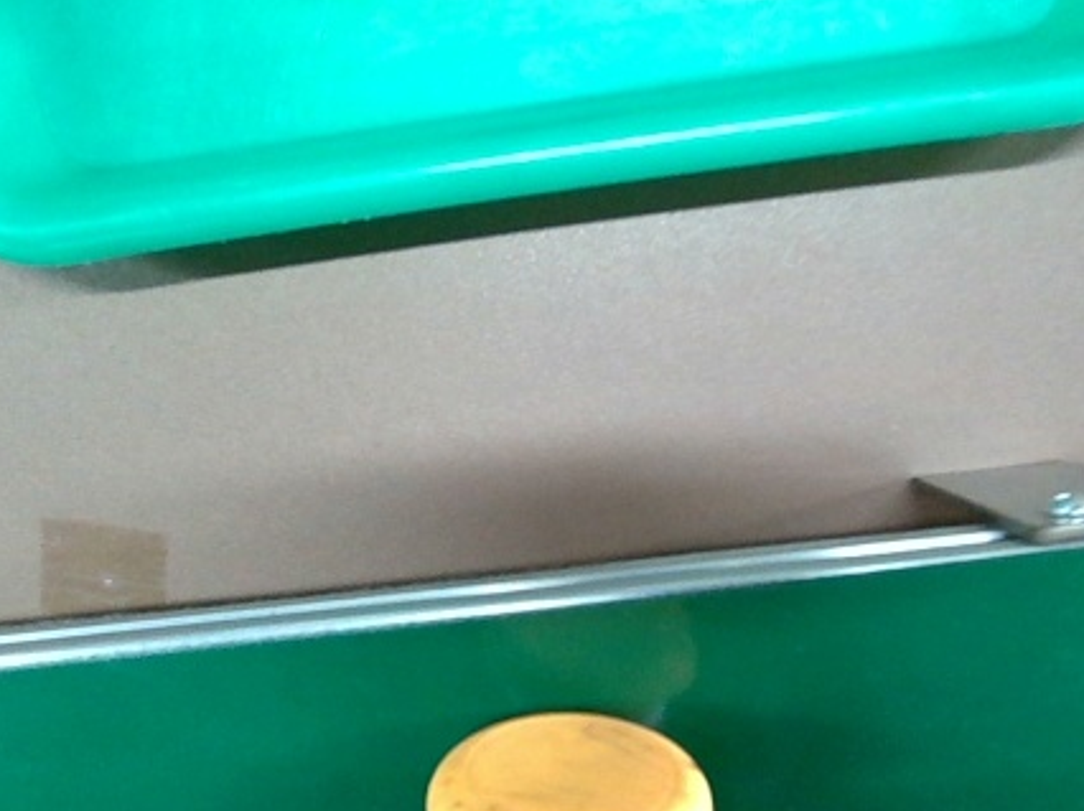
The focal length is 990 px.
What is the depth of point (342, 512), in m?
0.224
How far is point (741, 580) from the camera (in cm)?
15.4
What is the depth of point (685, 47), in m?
0.201
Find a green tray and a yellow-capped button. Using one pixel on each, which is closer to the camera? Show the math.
Green tray: pixel (85, 102), depth ≈ 20.6 cm
Yellow-capped button: pixel (571, 809), depth ≈ 13.1 cm
Comparison: 13.1 < 20.6
Answer: yellow-capped button
